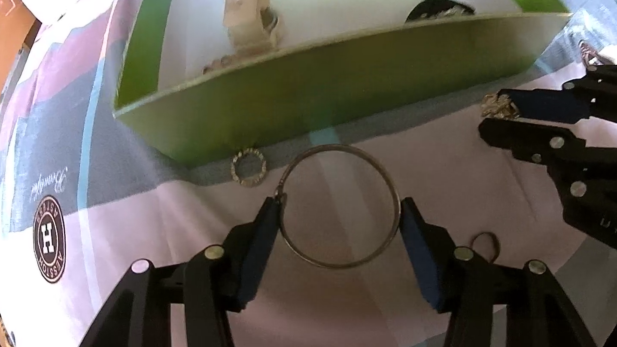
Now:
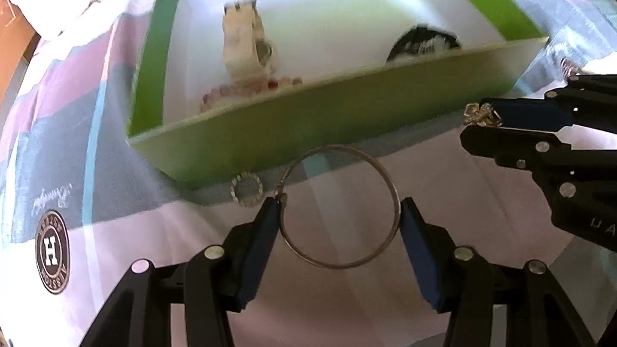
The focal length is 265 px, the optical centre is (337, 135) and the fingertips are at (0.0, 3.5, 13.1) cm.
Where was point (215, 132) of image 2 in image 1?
[212, 100]
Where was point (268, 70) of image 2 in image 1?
[274, 39]
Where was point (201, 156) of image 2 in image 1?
[197, 130]
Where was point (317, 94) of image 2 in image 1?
[324, 54]
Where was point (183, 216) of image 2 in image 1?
[180, 198]
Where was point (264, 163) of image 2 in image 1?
[268, 138]
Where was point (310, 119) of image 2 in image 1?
[320, 85]
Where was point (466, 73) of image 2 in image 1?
[485, 42]
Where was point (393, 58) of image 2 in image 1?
[410, 26]
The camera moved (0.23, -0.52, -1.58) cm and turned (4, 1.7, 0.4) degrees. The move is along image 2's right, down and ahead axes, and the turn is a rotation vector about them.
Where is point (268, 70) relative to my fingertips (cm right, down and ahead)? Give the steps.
Match in image 1: (274, 39)
Lens distortion: too large to triangulate
Depth by eye ≈ 18.6 cm
Right of the camera ≈ -5.1 cm
Down from the camera ≈ -4.8 cm
Offset = (right, down, depth) − fingertips = (-5.1, -4.8, 18.6) − (0.0, 3.5, 13.1) = (-5.1, -8.3, 5.5) cm
Between the fingers? no
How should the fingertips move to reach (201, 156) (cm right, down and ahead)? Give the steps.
Match in image 1: (197, 130)
Lens distortion: large, but it has little effect on this depth
With the camera's turn undone = (197, 130) rotated by (-4, -1.7, -0.4) degrees = (187, 150)
Disparity in x = 187 − 201 = -14 px
Pixels from centre = 187 − 337 = -150 px
Depth = (focal length × move right − pixels from centre × move ahead) ÷ disparity = (265 × 0.23 − (-150) × (-1.58)) ÷ (-14) = (60.95 − 237) ÷ (-14) = -176.05 ÷ (-14) = 12.6 cm
Right of the camera ≈ -7.2 cm
Down from the camera ≈ 1.1 cm
Offset = (right, down, depth) − fingertips = (-7.2, 1.1, 12.6) − (0.0, 3.5, 13.1) = (-7.2, -2.4, -0.5) cm
Between the fingers? no
